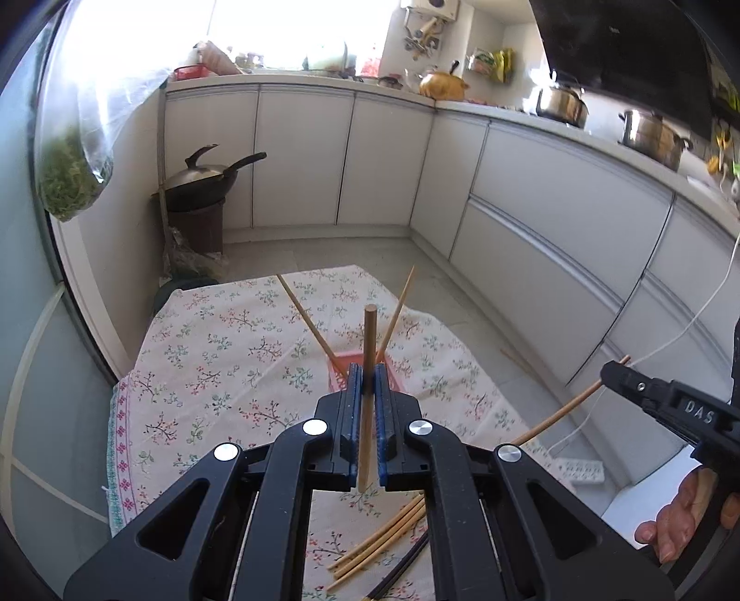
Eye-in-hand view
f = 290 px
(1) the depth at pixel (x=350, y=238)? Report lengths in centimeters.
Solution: approx. 142.3 cm
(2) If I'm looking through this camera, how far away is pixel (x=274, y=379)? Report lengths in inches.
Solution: approx. 15.7 in
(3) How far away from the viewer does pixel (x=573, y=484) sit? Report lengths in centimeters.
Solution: approx. 50.5 cm
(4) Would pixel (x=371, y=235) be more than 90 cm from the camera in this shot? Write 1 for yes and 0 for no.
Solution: 1
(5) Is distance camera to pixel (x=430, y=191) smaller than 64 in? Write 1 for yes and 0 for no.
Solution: 1
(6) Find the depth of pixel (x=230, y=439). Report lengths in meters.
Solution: approx. 0.308 m
